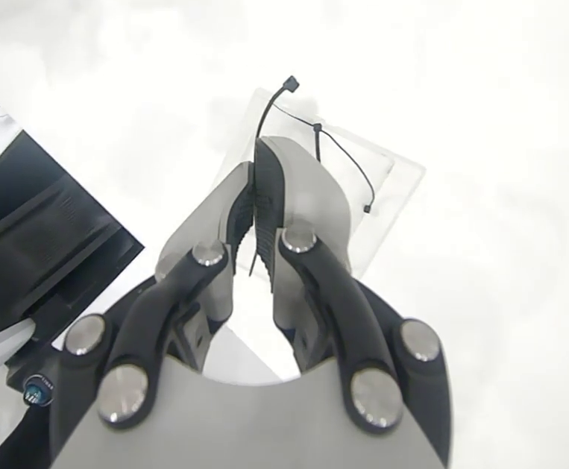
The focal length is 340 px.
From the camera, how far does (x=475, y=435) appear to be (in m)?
0.258

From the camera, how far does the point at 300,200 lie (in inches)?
3.68

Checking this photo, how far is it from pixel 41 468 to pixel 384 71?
89.4 centimetres

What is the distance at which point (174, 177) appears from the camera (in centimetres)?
21.7

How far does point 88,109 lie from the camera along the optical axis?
0.670 ft

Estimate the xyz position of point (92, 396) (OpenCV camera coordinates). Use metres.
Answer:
(-0.037, 0.030, 0.069)

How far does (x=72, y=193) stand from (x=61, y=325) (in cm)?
24.9

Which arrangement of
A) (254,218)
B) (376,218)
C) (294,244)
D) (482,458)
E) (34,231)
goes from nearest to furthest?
(294,244)
(254,218)
(376,218)
(482,458)
(34,231)

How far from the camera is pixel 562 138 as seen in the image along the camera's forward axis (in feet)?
0.634

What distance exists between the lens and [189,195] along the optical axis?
22.0 cm

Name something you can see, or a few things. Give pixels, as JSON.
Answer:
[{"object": "zip tie", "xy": [270, 104]}]

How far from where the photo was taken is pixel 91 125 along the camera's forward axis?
208 millimetres

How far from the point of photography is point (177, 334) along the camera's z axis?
0.252ft

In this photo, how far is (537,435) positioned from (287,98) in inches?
10.11

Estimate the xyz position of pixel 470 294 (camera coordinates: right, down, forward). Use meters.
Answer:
(0.111, 0.032, 0.228)

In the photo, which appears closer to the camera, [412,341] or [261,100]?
[412,341]

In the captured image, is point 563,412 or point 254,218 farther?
point 563,412

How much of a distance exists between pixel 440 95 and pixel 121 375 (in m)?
0.203
